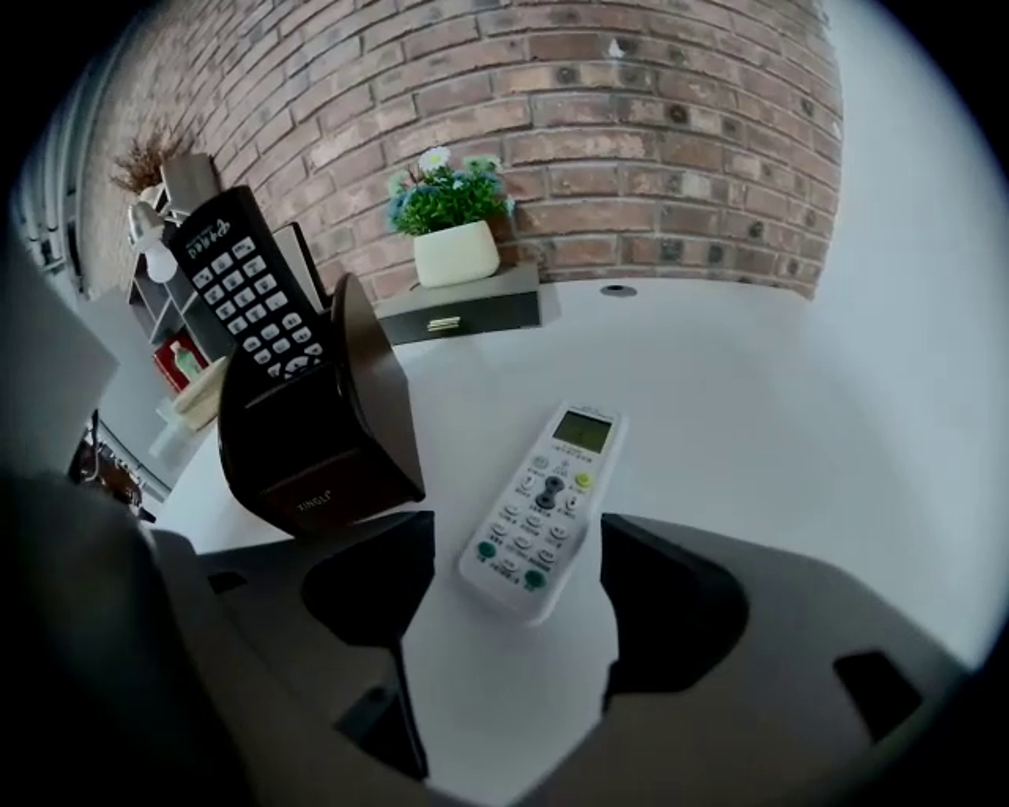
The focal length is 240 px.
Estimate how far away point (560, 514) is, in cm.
10.9
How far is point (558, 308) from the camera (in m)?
0.322
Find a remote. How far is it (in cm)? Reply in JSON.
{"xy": [516, 558], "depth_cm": 9.7}
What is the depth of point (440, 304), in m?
0.272
